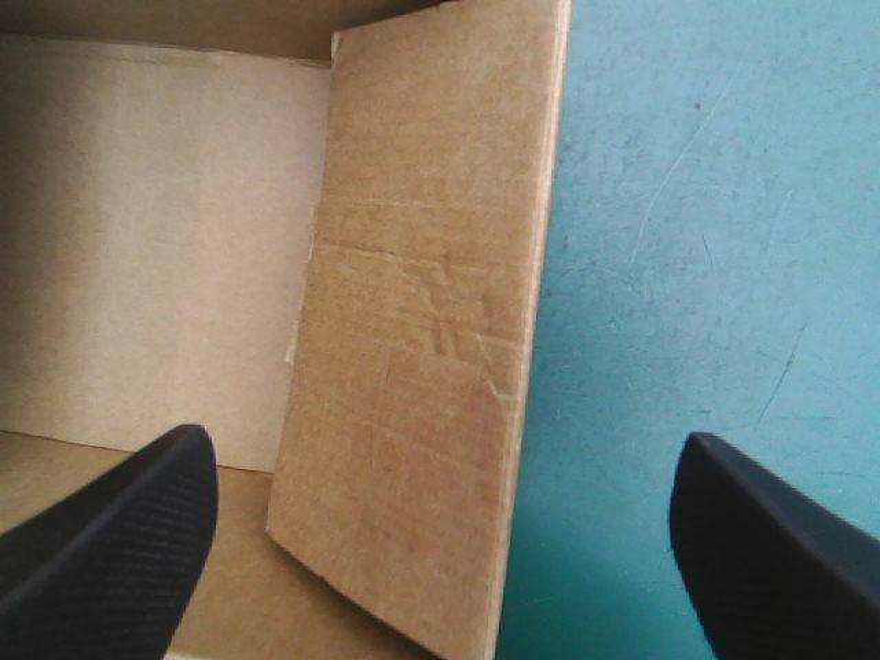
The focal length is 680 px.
From the wrist camera, does the box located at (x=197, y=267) show up left or right of the gripper?
It's left for the box.
Forward gap along the tool axis between gripper tips and the box?
177mm ahead.
